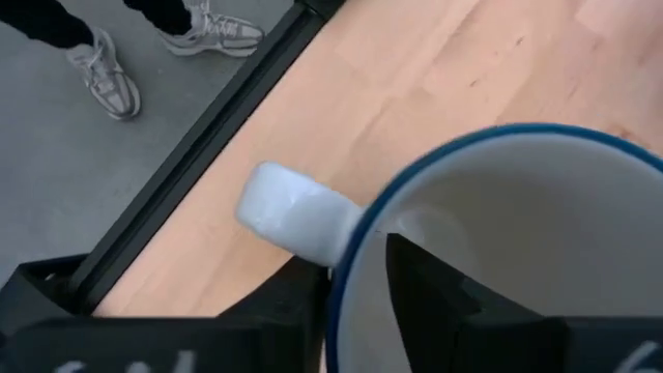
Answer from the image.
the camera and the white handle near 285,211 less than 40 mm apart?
No
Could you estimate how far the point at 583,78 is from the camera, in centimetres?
17 cm
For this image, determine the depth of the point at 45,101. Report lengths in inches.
40 in
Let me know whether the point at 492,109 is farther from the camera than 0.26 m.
No
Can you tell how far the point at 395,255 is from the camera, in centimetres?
9 cm
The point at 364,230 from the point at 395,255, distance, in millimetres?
16 mm
